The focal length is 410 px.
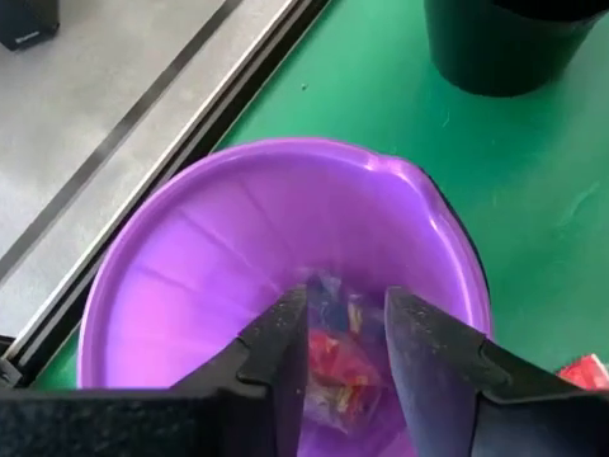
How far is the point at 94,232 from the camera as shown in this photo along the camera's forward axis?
4.690ft

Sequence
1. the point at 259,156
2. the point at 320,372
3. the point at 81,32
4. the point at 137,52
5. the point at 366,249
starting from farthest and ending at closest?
the point at 81,32 → the point at 137,52 → the point at 320,372 → the point at 366,249 → the point at 259,156

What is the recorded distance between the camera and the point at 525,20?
22.9 centimetres

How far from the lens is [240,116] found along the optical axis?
375mm

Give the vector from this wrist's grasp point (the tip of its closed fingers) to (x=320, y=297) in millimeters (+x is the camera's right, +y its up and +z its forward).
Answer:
(-1, -26, 167)

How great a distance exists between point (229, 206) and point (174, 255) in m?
0.038

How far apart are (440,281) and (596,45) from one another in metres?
0.280

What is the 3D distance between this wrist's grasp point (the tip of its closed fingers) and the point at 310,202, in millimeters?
111

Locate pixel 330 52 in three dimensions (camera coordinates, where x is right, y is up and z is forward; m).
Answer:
(0.024, 0.161, 0.376)

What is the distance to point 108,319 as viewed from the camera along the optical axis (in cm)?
18.4

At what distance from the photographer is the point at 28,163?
1.648 meters

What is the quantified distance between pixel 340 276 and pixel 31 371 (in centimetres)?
25.9

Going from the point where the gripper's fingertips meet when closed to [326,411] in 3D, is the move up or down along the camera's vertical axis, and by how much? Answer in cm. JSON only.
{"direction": "down", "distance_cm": 9.1}

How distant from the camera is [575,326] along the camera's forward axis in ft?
0.814

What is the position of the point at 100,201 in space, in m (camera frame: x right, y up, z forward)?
(-0.729, 0.098, 1.477)

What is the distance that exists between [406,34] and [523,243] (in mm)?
209

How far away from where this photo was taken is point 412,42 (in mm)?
357

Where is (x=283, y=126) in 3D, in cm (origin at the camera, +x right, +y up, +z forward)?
(-1.8, 8.9, 35.9)

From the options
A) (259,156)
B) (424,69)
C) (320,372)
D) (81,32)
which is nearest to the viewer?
(259,156)

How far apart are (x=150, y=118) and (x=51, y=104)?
52.4 cm

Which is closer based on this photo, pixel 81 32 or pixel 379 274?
pixel 379 274

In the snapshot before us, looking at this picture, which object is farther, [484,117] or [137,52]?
[137,52]

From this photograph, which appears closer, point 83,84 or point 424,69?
point 424,69

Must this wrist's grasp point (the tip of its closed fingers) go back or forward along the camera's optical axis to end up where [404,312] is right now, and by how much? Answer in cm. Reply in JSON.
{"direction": "back", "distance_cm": 2.1}

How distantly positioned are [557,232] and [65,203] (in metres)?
1.634

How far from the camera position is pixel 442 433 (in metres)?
0.071

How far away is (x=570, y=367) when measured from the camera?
0.239 metres
